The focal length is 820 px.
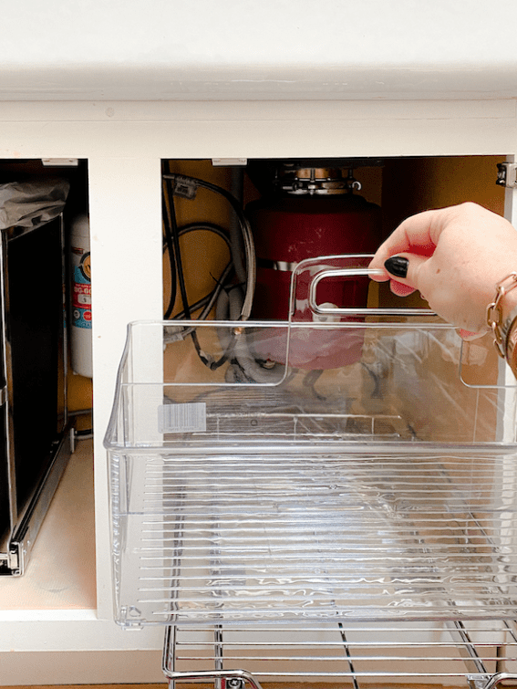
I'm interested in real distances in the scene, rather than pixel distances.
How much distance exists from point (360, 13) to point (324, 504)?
46 cm

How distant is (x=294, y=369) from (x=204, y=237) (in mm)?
485

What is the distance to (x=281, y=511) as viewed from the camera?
76 cm

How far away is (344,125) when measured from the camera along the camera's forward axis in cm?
83

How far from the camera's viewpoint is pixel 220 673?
60 cm

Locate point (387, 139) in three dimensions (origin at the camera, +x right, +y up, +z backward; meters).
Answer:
(0.13, 0.21, -0.83)

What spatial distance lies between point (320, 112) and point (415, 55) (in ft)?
0.40

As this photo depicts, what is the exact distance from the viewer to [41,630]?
910 mm

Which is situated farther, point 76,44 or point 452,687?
point 452,687

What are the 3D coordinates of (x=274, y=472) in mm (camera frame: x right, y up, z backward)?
(16, -130, -832)

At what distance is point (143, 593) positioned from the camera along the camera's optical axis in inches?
25.2

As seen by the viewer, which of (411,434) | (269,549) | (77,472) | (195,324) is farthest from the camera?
(77,472)

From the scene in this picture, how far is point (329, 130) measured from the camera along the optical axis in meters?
0.83

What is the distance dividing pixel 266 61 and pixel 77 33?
165mm

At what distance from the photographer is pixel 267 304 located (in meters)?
1.09

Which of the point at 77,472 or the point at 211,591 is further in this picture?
the point at 77,472

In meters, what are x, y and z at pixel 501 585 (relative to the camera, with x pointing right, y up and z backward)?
(0.18, -0.18, -0.60)

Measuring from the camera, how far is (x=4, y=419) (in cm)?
94

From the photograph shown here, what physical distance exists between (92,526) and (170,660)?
19.0 inches

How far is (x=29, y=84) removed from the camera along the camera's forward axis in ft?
2.46

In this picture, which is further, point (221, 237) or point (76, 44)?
point (221, 237)

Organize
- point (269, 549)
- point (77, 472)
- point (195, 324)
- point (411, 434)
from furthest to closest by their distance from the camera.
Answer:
point (77, 472)
point (411, 434)
point (195, 324)
point (269, 549)

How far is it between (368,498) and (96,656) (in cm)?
39
